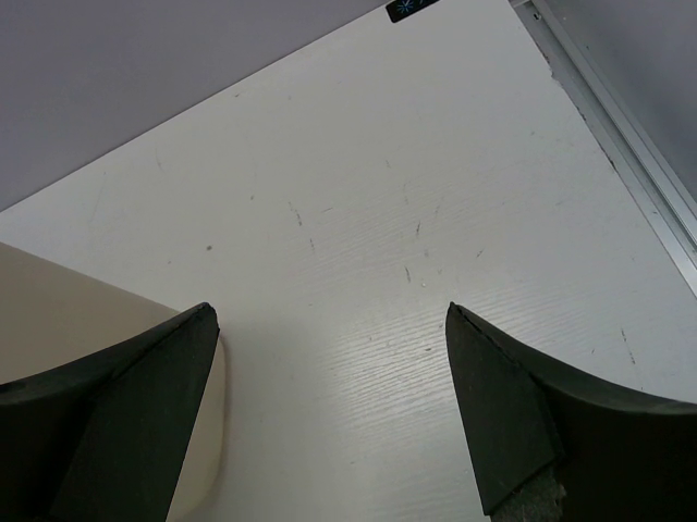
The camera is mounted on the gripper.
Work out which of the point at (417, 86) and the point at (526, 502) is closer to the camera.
The point at (526, 502).

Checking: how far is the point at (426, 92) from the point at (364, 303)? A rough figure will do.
23 centimetres.

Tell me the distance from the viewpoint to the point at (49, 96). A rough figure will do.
50 centimetres.

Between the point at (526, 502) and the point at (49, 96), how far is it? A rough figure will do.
63 centimetres.

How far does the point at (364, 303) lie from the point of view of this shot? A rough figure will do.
38 centimetres.

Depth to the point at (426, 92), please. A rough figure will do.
43 centimetres.

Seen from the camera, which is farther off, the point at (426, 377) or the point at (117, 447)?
The point at (426, 377).

